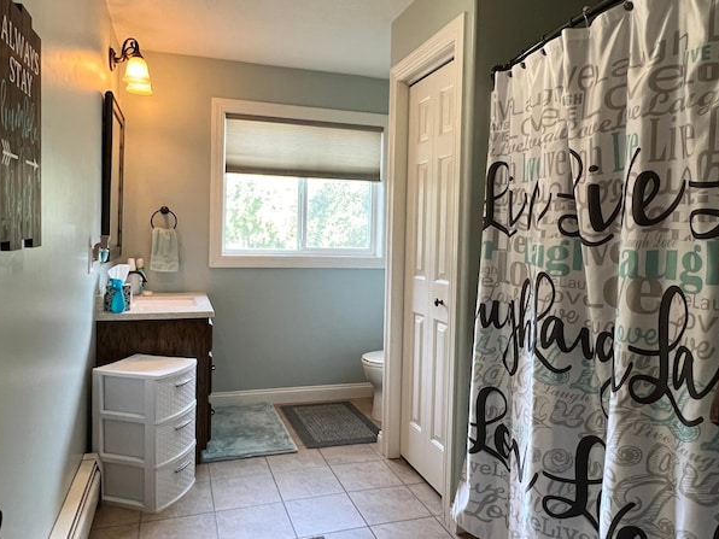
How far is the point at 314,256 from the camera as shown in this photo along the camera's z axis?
12.7 feet

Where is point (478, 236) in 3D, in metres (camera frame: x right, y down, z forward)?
(0.49, -0.13, 2.21)

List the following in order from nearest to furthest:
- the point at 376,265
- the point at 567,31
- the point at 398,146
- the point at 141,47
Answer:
the point at 567,31 < the point at 398,146 < the point at 141,47 < the point at 376,265

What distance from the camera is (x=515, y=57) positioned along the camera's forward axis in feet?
7.18

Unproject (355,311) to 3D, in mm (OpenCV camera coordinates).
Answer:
(-33, 319, 4004)

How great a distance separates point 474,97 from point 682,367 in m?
1.30

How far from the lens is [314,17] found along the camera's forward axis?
2.91 meters

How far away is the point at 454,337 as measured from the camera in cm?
227

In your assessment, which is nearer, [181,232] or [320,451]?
[320,451]

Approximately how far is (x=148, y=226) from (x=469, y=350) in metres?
2.34

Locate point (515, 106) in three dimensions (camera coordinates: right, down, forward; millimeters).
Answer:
(577, -602, 1971)

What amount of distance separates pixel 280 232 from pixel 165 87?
1.23 m

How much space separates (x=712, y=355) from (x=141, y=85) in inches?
110

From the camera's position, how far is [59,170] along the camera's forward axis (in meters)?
1.77

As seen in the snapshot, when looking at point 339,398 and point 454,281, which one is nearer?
point 454,281

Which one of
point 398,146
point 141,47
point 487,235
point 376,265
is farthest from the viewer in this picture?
point 376,265

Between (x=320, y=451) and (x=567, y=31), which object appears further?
(x=320, y=451)

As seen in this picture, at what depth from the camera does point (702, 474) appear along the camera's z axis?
124 cm

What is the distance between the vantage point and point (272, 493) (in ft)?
8.24

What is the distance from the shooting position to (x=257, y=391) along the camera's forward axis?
379 centimetres

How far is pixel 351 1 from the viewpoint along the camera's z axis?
271 centimetres

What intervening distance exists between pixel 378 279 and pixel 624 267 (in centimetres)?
270

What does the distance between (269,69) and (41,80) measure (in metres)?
2.37
